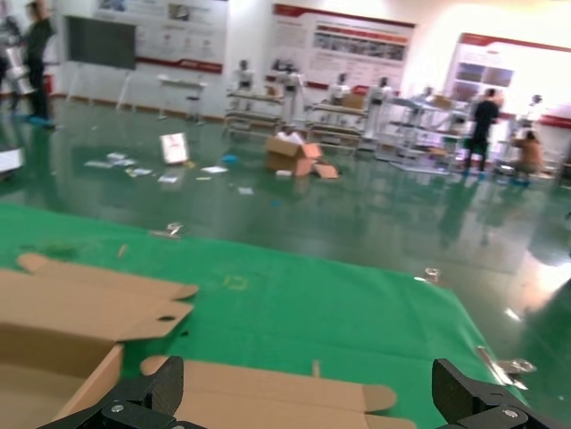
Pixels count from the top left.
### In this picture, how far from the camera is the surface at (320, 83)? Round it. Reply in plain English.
It's about 518 cm away.

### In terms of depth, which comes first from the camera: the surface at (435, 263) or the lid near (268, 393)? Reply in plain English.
The lid near (268, 393) is closer to the camera.

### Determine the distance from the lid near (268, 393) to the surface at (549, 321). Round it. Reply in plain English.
201 cm or so.

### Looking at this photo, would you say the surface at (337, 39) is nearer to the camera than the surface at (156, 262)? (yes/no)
No.

